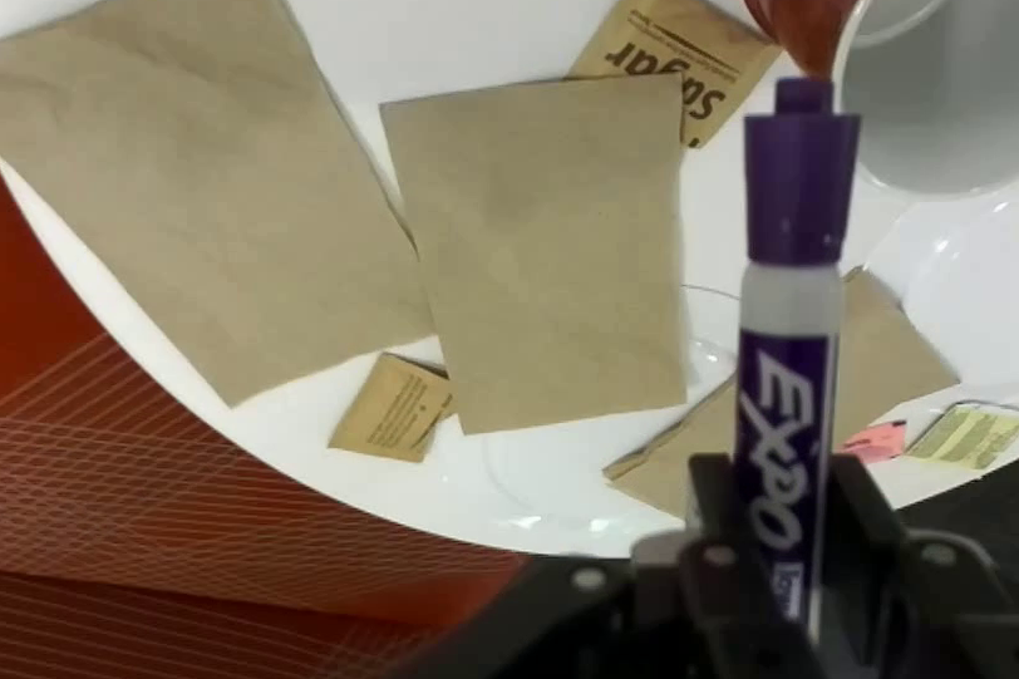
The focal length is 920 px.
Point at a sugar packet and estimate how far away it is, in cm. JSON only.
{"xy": [673, 48], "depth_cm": 32.2}
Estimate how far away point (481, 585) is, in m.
1.161
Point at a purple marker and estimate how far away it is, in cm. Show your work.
Location: (794, 213)
Edges: (739, 352), (834, 360)
Apparent size = √((834 - 739)² + (360 - 352)²) = 95 px
Physical size ≈ 1.5 cm
Distance from the camera = focal length · physical size / apparent size = 920 · 1.5 / 95 = 14.5 cm
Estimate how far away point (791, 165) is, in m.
0.132
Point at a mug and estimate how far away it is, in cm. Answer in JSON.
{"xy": [1007, 82], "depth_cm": 30.0}
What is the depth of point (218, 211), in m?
0.340
